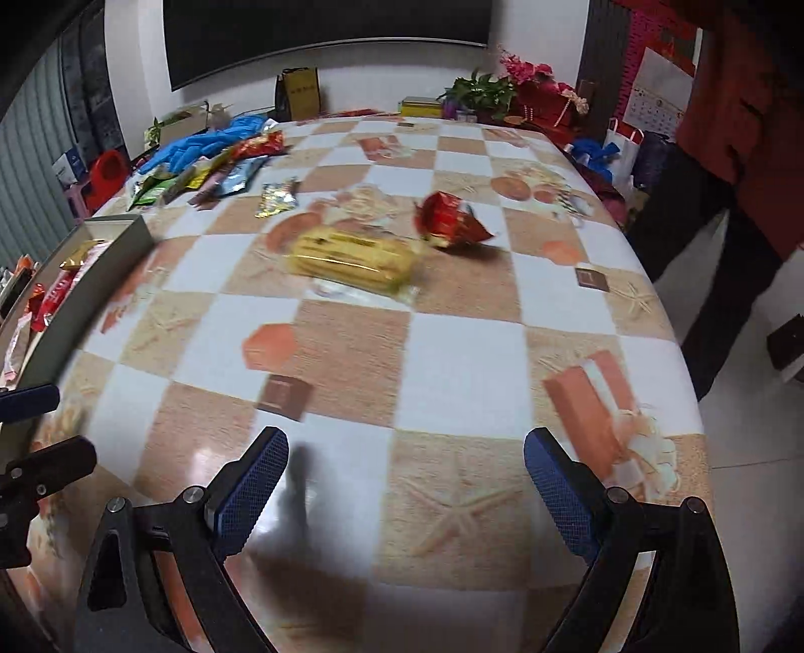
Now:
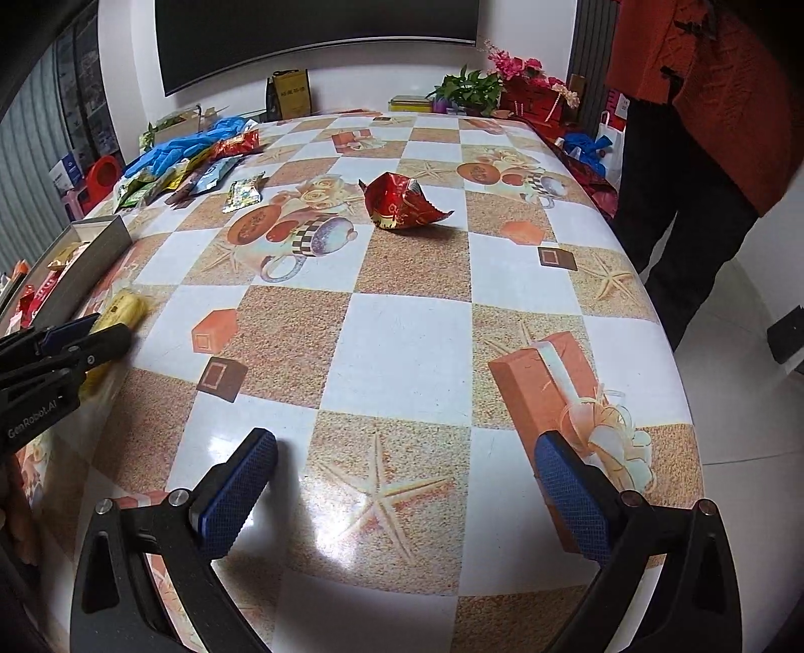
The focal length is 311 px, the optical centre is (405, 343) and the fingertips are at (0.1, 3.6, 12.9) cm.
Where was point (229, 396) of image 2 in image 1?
[296, 415]
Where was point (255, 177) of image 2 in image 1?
[287, 181]
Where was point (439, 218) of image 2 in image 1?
[487, 238]
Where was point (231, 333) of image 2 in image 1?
[289, 350]
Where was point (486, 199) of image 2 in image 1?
[522, 217]
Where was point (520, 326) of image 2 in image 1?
[567, 345]
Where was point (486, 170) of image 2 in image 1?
[518, 186]
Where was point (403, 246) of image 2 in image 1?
[454, 265]
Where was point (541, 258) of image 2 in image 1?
[579, 279]
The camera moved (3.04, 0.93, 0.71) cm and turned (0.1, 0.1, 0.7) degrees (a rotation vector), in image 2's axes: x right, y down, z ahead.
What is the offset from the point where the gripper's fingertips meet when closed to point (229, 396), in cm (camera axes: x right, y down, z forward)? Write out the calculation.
In image 1: (296, 415)
Lens distortion: too large to triangulate
Depth ≈ 12.2 cm
Right of the camera ≈ -7.9 cm
Down from the camera ≈ 2.4 cm
Offset = (right, down, depth) - fingertips = (-7.9, 2.4, 12.2) - (0.1, 3.6, 12.9) = (-8.0, -1.2, -0.7) cm
Is that point where the fingertips would close? no
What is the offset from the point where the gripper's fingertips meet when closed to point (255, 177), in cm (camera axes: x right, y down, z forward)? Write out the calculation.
In image 1: (287, 181)
Lens distortion: too large to triangulate
Depth ≈ 23.4 cm
Right of the camera ≈ -13.9 cm
Down from the camera ≈ -15.4 cm
Offset = (right, down, depth) - fingertips = (-13.9, -15.4, 23.4) - (0.1, 3.6, 12.9) = (-14.0, -19.0, 10.5) cm
Is that point where the fingertips would close? no
